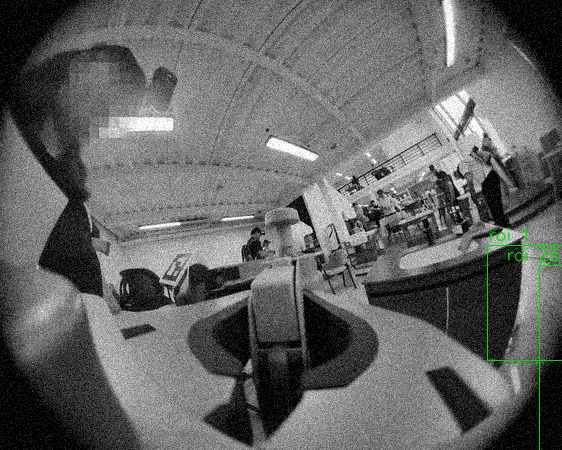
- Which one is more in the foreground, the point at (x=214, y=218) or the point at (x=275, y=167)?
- The point at (x=275, y=167)
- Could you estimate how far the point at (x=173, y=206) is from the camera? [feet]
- 9.4 feet
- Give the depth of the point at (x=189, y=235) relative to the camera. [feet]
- 13.8 feet
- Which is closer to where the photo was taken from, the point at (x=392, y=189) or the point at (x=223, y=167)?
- The point at (x=223, y=167)
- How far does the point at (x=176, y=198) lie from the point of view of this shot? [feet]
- 8.7 feet
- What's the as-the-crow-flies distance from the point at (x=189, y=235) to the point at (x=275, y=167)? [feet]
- 12.5 feet
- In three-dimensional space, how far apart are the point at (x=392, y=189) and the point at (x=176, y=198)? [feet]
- 30.7 feet
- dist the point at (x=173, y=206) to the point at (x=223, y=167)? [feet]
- 6.2 feet
